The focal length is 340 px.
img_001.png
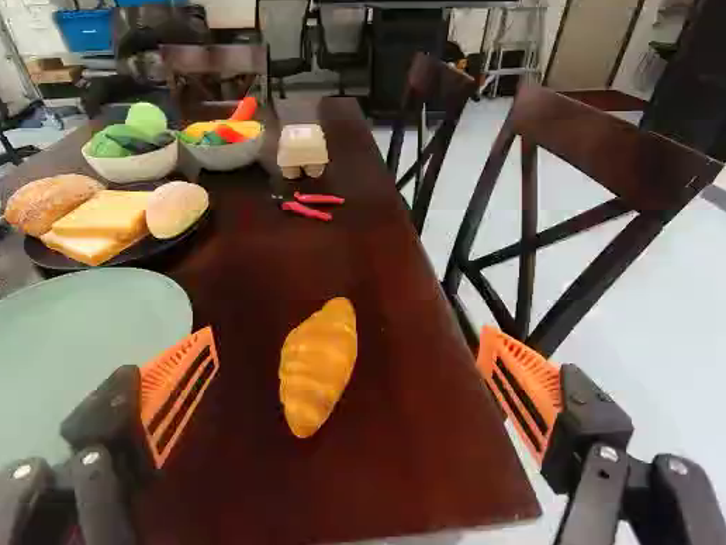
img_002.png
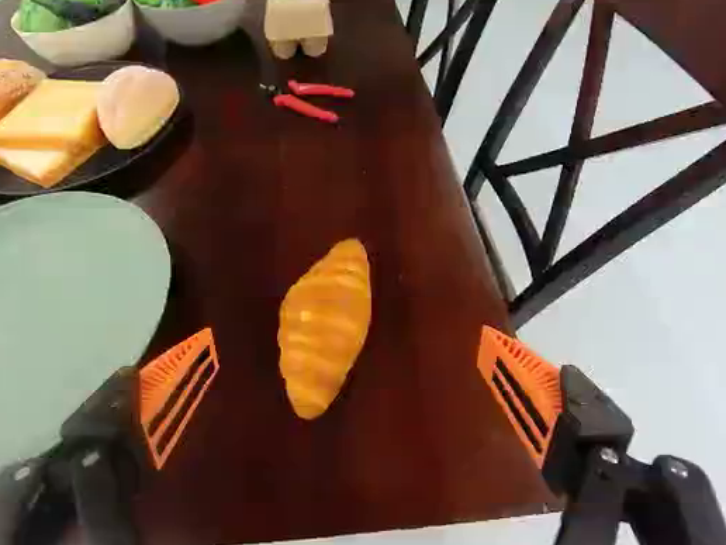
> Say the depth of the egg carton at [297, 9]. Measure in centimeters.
43.6
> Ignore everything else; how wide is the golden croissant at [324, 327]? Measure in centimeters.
6.2
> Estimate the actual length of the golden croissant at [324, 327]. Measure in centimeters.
11.4
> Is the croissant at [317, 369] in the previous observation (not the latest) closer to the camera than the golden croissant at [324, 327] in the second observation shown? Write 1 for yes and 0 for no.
0
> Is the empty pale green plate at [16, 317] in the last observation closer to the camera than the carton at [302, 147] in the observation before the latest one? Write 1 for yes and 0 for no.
1
